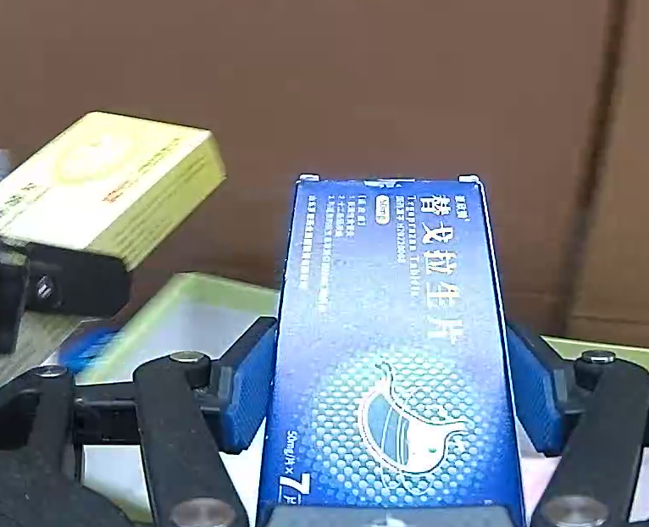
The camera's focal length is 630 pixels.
Between point column 170, row 377 and point column 63, row 14, the one more in the foreground is point column 170, row 377.
The distance from point column 63, row 14 to point column 378, row 61 is 7 inches.
From where the picture was taken, point column 378, row 61 is about 13 inches away.
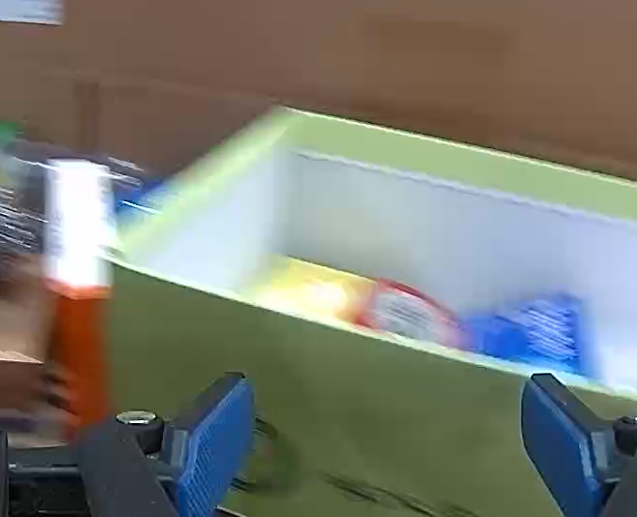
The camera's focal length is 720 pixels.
The distance from point column 611, row 178 to point column 267, row 11 is 8 inches.
From where the picture was taken, point column 539, row 142 is about 14 inches away.
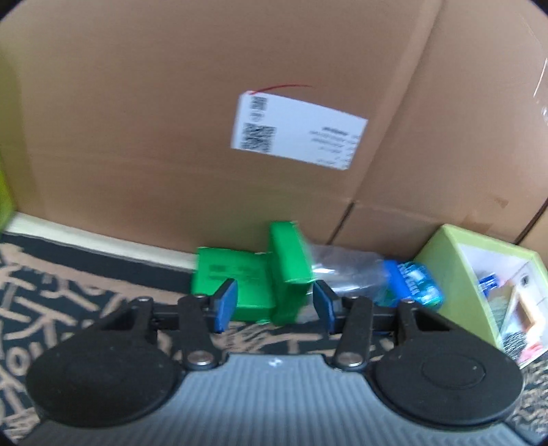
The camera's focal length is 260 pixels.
The distance from point column 107, row 139 to point column 329, row 156 is 6 inches.
From where the picture was taken, point column 307, row 112 is about 6 inches away.
